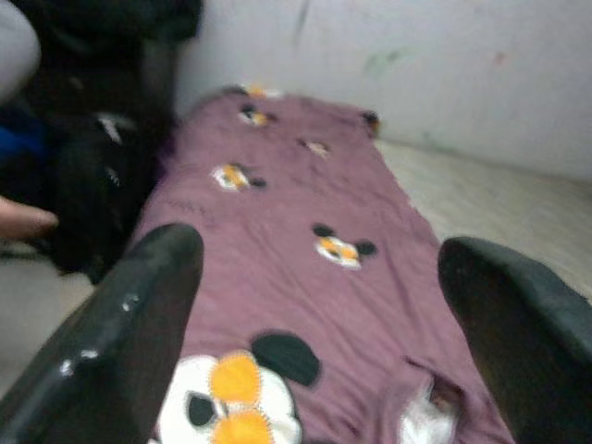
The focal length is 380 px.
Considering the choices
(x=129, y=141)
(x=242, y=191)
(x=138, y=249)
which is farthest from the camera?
(x=129, y=141)

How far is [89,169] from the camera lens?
90.2cm

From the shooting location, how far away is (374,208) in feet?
3.03

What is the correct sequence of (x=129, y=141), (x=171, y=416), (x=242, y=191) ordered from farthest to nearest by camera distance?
(x=129, y=141), (x=242, y=191), (x=171, y=416)

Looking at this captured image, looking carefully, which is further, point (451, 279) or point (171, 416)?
point (171, 416)

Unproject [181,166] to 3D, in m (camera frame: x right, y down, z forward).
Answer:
(-0.274, -0.131, 0.891)

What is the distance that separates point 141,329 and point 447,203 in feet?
3.79

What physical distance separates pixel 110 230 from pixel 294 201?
518 mm

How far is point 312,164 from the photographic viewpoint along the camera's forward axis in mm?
1034

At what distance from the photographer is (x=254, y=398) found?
441 mm

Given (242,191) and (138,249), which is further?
(242,191)

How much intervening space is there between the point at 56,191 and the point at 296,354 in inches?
29.63

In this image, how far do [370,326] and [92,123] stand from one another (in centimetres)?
87.3

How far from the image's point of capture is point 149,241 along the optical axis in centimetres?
8.5

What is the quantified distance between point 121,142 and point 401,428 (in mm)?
983

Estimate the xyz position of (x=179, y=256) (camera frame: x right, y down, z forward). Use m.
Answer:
(-0.026, 0.008, 0.084)

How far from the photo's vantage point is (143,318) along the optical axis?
6.5 cm

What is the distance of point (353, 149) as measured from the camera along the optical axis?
1.22m

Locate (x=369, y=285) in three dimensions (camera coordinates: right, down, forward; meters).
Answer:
(0.128, 0.112, 0.675)

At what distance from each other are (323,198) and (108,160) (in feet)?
1.85

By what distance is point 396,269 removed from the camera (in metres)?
0.73

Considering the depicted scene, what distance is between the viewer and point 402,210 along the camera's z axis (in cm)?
94.4
